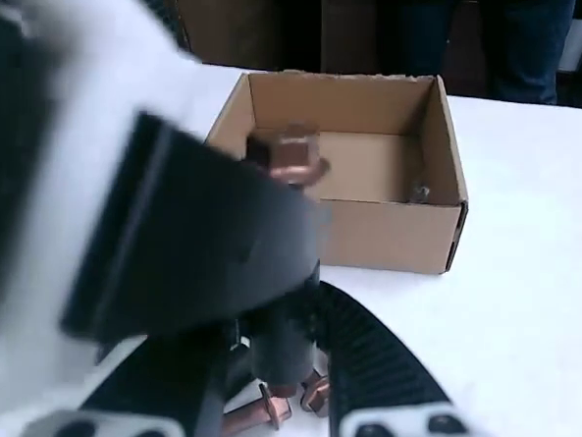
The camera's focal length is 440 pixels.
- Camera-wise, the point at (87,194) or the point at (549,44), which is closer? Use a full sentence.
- Of the point at (87,194) and the point at (549,44), nearest the camera position is the point at (87,194).
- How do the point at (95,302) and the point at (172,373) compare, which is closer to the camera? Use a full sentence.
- Looking at the point at (95,302) and the point at (172,373), the camera sits closer to the point at (95,302).
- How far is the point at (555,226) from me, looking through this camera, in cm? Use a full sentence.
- Relative to the camera, the point at (555,226) sits at a depth of 28.5 centimetres.
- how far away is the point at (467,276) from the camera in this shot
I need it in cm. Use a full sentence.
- The camera depth at the point at (467,276) is 25.6 centimetres.
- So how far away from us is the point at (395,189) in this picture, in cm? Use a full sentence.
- The point at (395,189) has a depth from the camera of 31.6 centimetres.
